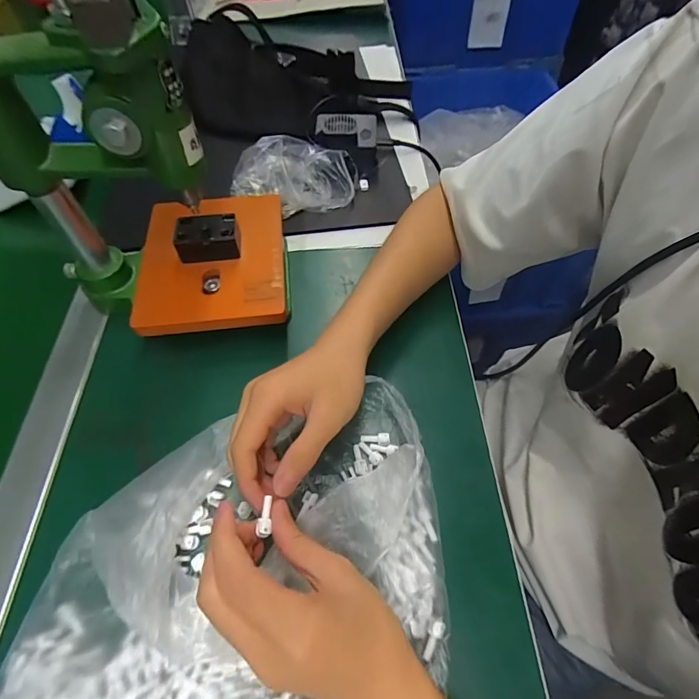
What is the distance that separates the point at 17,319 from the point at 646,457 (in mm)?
733

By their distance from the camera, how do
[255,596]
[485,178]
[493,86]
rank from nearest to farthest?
[255,596], [485,178], [493,86]

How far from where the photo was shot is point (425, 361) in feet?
1.366

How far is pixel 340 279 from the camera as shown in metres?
0.435

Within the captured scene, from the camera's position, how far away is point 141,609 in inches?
9.30

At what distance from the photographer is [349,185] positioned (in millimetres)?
485

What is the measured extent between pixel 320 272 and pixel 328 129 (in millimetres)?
188

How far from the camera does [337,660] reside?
198 mm

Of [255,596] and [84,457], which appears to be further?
[84,457]

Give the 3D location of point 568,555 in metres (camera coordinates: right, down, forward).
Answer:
(0.193, 0.182, 0.367)

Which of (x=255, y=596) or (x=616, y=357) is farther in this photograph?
(x=616, y=357)

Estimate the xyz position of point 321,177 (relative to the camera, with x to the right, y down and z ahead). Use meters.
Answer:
(-0.034, -0.207, 0.501)

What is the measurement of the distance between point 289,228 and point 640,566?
43.9cm

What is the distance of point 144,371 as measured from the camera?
1.292 feet

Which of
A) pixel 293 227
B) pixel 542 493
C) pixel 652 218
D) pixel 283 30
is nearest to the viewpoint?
pixel 652 218

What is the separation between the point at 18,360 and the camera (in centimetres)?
58.9

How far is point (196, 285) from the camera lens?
1.254 ft

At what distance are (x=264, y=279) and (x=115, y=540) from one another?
230mm

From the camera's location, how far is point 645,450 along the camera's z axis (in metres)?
0.296

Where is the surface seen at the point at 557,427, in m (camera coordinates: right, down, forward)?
(0.180, 0.067, 0.360)

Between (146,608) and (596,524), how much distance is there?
1.102ft

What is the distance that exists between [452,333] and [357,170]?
0.240 m

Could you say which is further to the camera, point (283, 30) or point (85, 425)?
point (283, 30)
